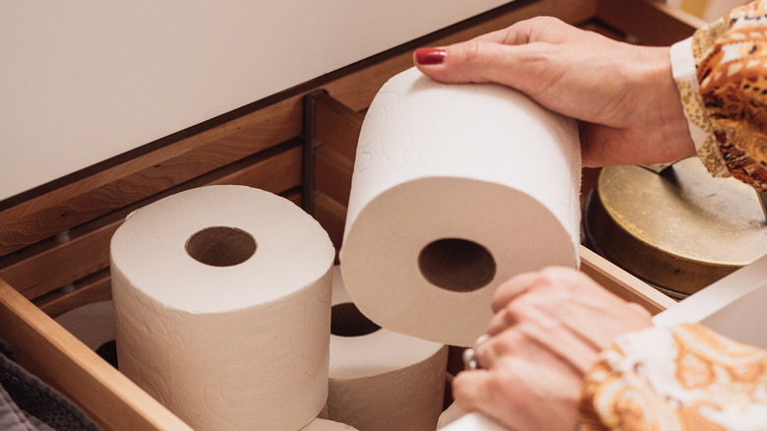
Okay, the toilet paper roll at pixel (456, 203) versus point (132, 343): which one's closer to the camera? the toilet paper roll at pixel (456, 203)
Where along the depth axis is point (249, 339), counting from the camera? about 25.7 in
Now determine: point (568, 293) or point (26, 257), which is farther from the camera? point (26, 257)
